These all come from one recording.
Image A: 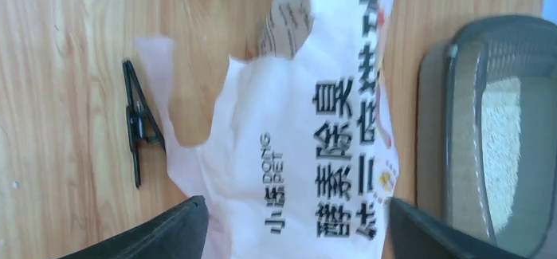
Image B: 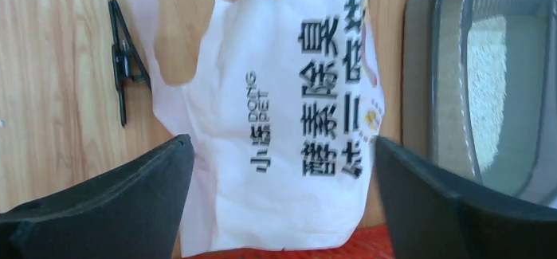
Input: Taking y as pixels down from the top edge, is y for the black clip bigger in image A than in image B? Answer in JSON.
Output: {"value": "yes"}
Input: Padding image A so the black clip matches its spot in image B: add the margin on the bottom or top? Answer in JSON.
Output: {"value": "bottom"}
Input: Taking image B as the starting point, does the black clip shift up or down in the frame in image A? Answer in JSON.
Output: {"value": "down"}
